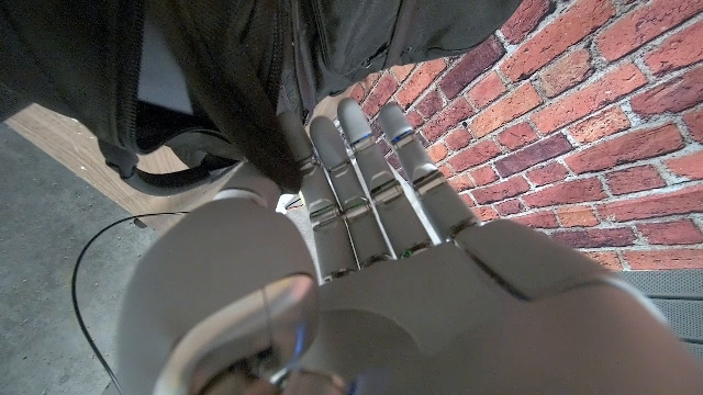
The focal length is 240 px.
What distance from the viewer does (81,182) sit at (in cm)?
73.6

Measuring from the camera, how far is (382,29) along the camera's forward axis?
9.61 inches

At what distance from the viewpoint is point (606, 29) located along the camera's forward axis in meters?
0.443

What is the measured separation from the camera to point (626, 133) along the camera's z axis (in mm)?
512

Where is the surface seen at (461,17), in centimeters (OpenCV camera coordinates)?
(13.5, -20.1, 28.6)

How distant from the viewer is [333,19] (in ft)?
0.670

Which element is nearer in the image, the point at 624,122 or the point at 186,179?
the point at 186,179

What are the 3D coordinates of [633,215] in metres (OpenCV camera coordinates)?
(0.679, 0.026, 0.579)

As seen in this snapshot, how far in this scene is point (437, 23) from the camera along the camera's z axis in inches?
11.29

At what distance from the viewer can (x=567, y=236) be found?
723mm

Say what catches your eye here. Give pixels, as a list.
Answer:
- backpack (220, 66)

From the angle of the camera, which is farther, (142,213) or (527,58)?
(527,58)

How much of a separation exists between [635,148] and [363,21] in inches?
26.26

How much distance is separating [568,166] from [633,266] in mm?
300

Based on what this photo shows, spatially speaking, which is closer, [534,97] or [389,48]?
[389,48]

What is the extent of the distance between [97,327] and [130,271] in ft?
0.480

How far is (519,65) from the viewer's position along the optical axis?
563 mm

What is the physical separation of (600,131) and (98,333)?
134.2 centimetres
